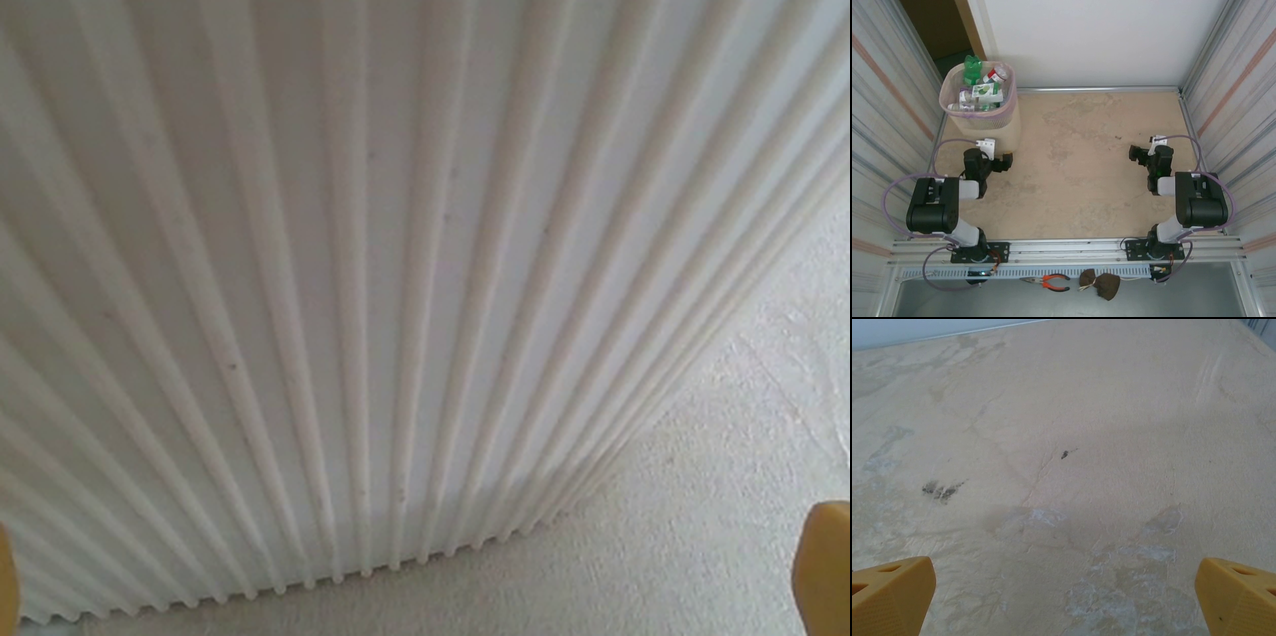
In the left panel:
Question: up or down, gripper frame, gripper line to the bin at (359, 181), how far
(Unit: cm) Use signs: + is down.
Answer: -5.0

